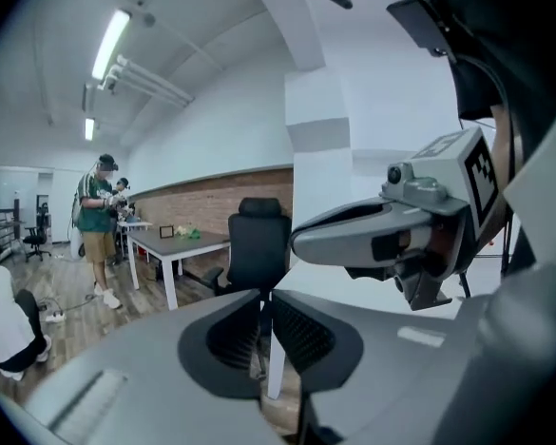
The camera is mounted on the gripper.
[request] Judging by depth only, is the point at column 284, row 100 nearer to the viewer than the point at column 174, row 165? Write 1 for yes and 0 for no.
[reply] 1
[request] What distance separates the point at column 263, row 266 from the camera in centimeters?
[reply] 110cm
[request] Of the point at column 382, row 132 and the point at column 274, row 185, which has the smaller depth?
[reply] the point at column 382, row 132
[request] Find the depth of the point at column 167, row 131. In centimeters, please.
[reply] 191cm
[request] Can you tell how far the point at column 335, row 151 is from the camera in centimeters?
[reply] 92cm
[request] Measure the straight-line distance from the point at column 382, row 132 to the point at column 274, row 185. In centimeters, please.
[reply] 98cm
